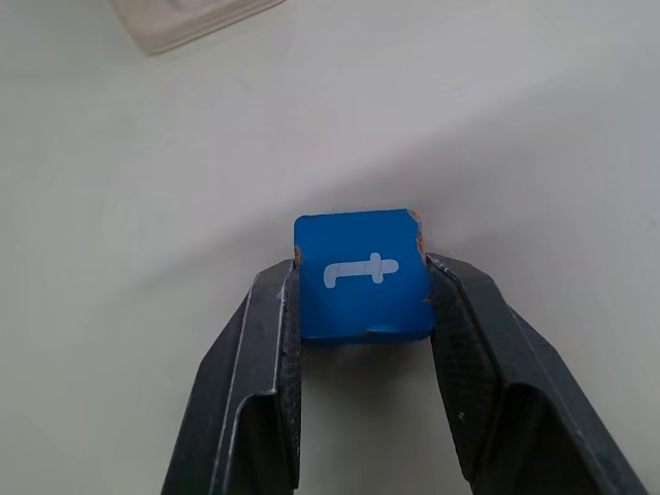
[INFO] sensor-to-point 325,167 distance: 119mm
[INFO] range to point 348,169: 119mm
[INFO] point 465,259 depth value: 107mm
[INFO] 3D dist point 117,25 to point 165,284: 102mm
[INFO] point 117,25 depth estimate: 143mm
[INFO] sensor-to-point 165,284 distance: 104mm
